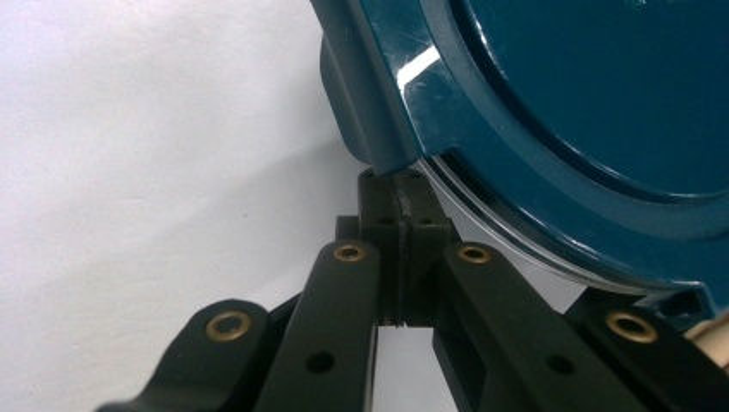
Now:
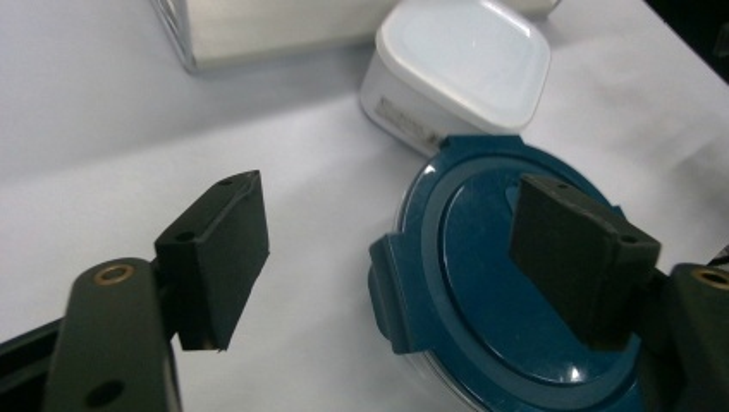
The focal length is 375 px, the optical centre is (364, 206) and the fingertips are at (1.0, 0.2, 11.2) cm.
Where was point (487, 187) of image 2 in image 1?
out of view
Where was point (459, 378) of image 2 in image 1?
[509, 196]
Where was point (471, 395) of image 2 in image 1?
[529, 222]
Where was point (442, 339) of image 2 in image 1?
[474, 130]
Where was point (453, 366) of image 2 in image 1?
[496, 177]
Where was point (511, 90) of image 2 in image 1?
out of view
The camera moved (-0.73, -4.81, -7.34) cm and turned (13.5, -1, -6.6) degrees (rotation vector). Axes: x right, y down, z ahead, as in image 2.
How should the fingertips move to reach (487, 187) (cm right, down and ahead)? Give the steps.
In image 1: out of view, so can't triangulate
Depth by eye: about 19.0 cm
Right of the camera = (x - centre x) * depth / focal length = (487 - 364) * 19.0 / 375 = 6.2 cm
Down from the camera = (y - centre y) * depth / focal length = (187 - 206) * 19.0 / 375 = -1.0 cm
From the fingertips = (right, down, depth) - fingertips = (6.2, -1.0, 19.0) - (1.0, 0.2, 11.2) = (5.2, -1.2, 7.8) cm
If I closed now, would that point be between the fingertips? no
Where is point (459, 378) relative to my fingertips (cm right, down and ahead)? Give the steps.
In image 1: (509, 196)
Lens distortion: small
With the camera's turn undone = (509, 196) rotated by (-13.5, 1, 6.6) degrees = (516, 304)
Parallax in y = 304 - 378 = -74 px
Pixels from centre = 304 - 206 = 98 px
Depth = (focal length * move down - pixels from centre * move ahead) / parallax = (375 * (-4.81) - 98 * (-7.34)) / (-74) = (-1803.75 - (-719.32)) / (-74) = -1084.43 / (-74) = 14.7 cm
Right of the camera = (x - centre x) * depth / focal length = (459 - 364) * 14.7 / 375 = 3.7 cm
Down from the camera = (y - centre y) * depth / focal length = (378 - 206) * 14.7 / 375 = 6.7 cm
From the fingertips = (right, down, depth) - fingertips = (3.7, 6.7, 14.7) - (1.0, 0.2, 11.2) = (2.7, 6.5, 3.5) cm
If I closed now, would that point be between the fingertips? no
